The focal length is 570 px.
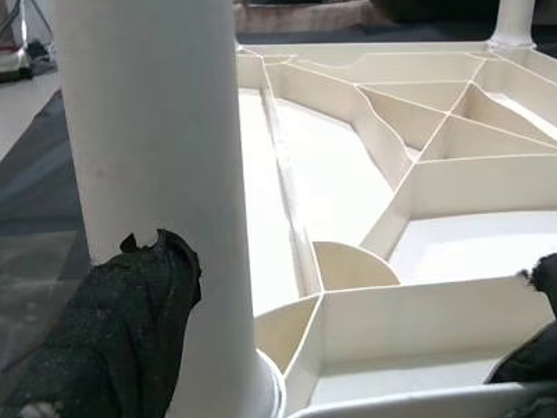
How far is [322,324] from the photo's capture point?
0.194m

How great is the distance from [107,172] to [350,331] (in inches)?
4.52

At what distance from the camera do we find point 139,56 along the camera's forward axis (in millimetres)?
103

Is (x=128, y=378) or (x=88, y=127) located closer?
(x=128, y=378)

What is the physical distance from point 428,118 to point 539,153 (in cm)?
8.2

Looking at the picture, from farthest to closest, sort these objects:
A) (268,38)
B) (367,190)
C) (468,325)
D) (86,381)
1. (268,38)
2. (367,190)
3. (468,325)
4. (86,381)

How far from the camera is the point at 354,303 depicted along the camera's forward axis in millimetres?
194

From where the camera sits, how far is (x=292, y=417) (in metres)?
0.147

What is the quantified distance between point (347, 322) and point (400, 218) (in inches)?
3.85

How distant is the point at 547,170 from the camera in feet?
0.925

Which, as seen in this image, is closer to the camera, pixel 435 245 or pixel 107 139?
pixel 107 139

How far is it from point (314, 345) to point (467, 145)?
0.653 feet

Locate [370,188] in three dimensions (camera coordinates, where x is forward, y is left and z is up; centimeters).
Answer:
(32.2, -5.2, 1.2)

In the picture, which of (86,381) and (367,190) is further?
(367,190)

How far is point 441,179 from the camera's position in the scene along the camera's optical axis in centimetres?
28.7

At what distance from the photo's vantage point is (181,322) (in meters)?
0.093

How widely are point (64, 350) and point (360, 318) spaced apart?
141 mm

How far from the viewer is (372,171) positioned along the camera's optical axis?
1.120ft

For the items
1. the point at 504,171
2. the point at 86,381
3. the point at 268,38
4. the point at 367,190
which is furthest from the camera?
the point at 268,38

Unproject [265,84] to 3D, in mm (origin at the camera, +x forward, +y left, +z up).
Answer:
(454, 10, 99)

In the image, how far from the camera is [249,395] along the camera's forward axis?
0.140m

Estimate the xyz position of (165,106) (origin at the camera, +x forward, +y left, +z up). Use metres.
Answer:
(0.107, 0.020, 0.019)

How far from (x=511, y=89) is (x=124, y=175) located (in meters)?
0.420
